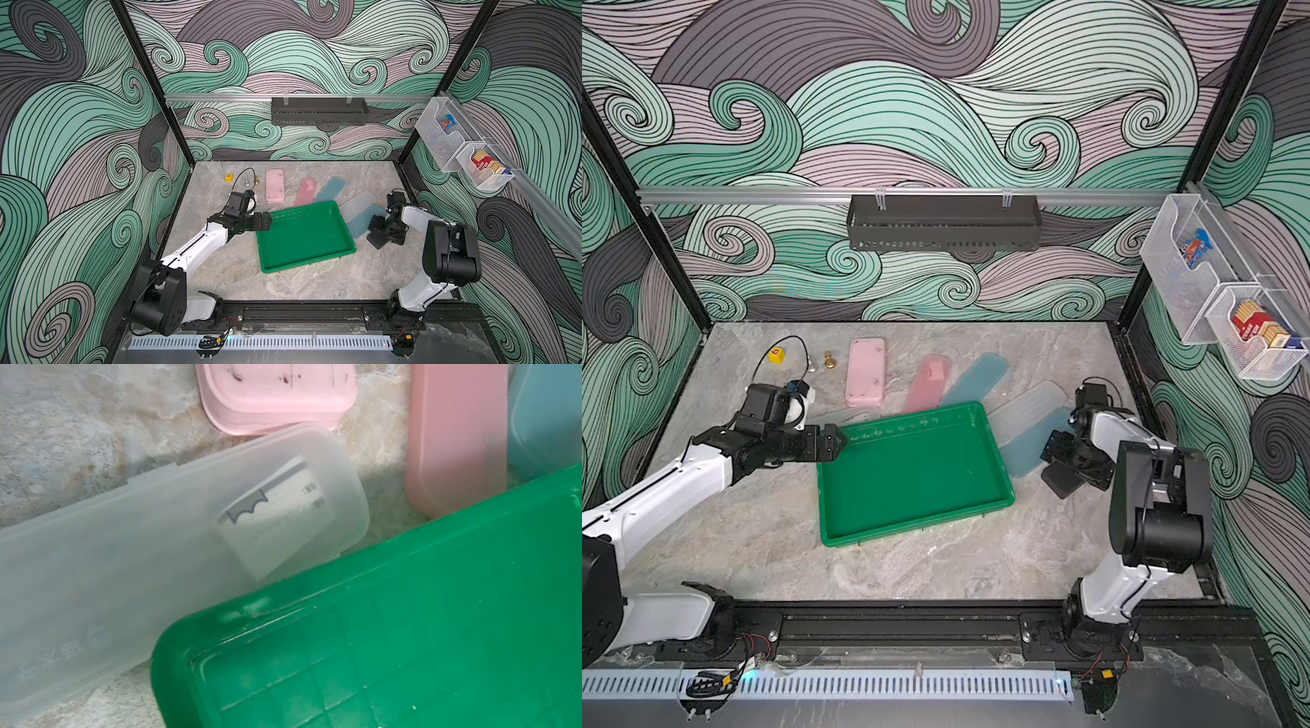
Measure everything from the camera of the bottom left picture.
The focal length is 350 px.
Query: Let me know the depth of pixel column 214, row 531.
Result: 195 millimeters.
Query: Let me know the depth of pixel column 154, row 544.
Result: 184 millimeters.
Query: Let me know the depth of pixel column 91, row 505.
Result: 174 millimeters.
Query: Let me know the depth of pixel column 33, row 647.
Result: 160 millimeters.
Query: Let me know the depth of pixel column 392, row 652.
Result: 208 millimeters.
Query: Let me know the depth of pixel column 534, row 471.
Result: 289 millimeters.
